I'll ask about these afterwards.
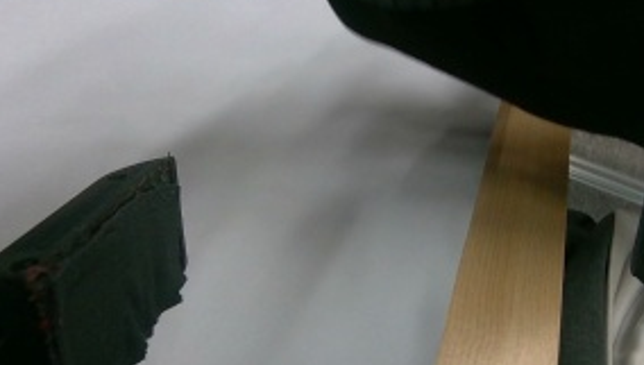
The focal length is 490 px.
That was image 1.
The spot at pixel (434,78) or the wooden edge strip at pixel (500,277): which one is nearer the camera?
wooden edge strip at pixel (500,277)
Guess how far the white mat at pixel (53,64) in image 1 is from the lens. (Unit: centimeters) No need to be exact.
27
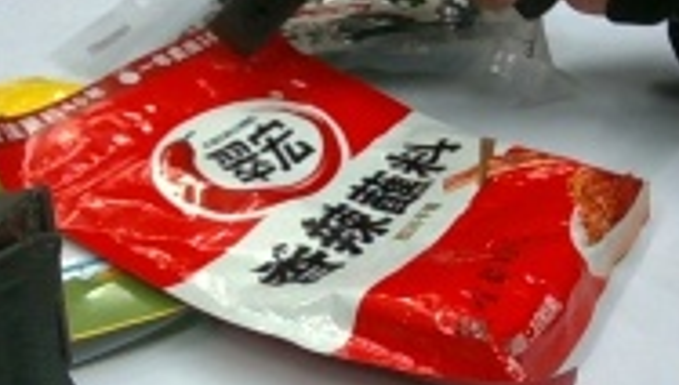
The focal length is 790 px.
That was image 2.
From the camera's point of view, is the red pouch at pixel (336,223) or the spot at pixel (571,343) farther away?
red pouch at pixel (336,223)
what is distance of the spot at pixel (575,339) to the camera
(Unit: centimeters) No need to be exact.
23
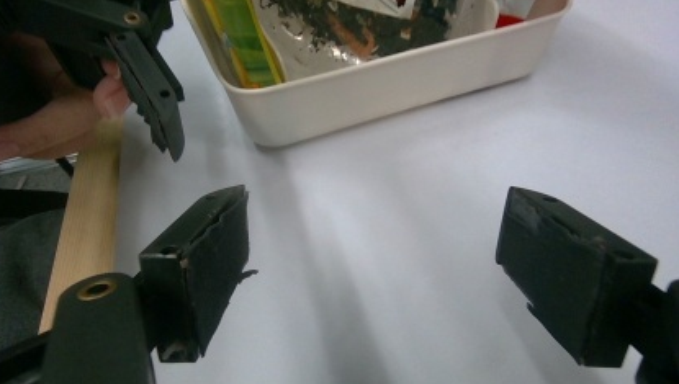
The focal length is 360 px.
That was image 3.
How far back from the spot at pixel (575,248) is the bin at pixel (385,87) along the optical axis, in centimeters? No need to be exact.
14
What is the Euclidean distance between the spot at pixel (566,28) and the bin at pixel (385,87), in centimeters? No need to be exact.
21
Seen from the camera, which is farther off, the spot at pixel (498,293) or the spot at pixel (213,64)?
spot at pixel (213,64)
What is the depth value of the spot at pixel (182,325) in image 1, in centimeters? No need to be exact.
17
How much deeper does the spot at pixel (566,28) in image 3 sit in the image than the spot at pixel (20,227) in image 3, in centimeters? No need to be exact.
4
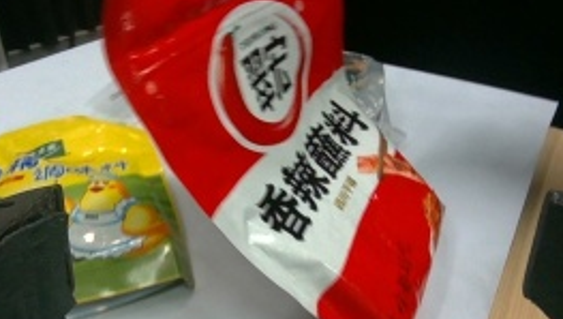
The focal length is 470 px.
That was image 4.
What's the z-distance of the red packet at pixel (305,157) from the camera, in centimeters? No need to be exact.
23
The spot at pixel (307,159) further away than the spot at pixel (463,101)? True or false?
false
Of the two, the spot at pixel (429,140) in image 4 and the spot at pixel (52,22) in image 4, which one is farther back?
spot at pixel (52,22) in image 4
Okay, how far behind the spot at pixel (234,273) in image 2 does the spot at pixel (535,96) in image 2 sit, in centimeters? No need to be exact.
13
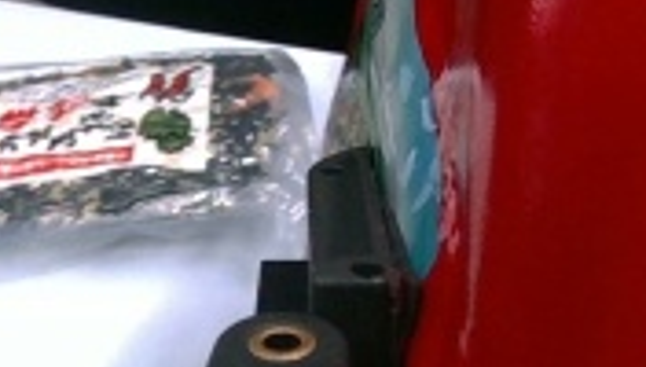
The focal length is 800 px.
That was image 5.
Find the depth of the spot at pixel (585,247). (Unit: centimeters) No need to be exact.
6
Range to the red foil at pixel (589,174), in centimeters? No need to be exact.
6
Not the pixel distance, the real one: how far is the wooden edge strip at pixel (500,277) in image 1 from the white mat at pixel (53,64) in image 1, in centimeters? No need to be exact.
25
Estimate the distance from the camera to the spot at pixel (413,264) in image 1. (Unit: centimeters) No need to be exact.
20
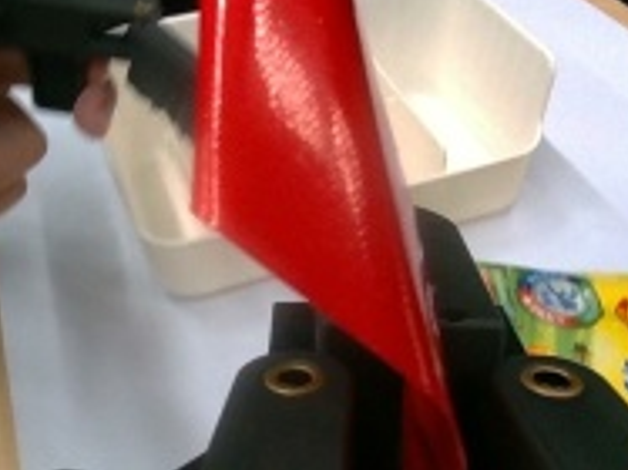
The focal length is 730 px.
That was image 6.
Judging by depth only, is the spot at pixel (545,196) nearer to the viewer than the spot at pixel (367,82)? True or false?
false
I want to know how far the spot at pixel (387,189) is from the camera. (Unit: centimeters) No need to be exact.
7
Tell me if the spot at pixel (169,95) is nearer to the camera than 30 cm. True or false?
true
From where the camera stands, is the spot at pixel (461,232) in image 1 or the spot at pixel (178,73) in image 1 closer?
spot at pixel (461,232) in image 1
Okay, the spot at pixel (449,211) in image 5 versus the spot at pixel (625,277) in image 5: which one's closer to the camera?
spot at pixel (625,277) in image 5
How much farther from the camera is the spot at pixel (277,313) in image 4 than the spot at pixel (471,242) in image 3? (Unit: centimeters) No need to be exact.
6
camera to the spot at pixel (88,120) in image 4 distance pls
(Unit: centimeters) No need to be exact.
37
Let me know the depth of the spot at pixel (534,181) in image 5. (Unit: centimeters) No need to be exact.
6
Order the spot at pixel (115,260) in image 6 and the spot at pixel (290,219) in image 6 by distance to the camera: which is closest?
spot at pixel (290,219) in image 6
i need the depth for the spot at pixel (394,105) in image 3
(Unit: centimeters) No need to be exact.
23
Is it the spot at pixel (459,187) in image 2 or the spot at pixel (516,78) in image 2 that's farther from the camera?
spot at pixel (516,78) in image 2
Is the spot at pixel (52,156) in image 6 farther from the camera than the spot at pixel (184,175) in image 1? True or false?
true
